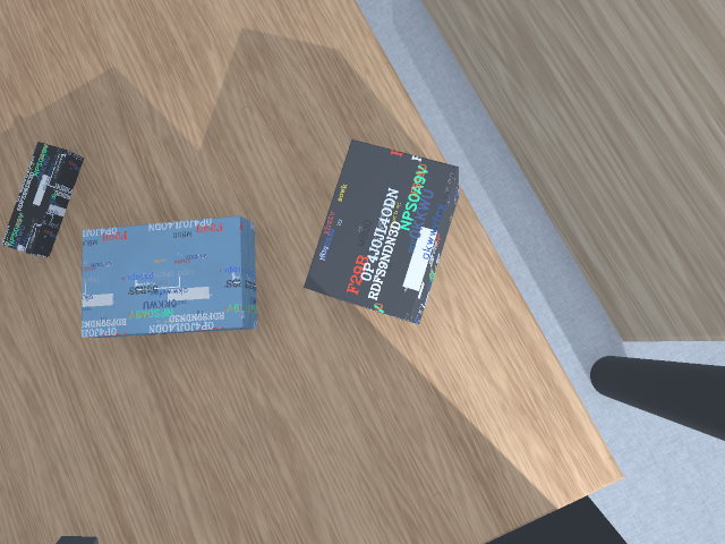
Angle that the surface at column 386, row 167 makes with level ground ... 0 degrees
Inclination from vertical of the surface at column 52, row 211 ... 1 degree
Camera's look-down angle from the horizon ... 78 degrees
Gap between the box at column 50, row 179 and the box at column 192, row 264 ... 5 centimeters
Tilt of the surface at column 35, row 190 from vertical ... 90 degrees
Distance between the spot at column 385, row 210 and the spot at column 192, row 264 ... 18 centimeters
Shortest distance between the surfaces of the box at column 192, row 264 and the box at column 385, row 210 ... 7 centimeters
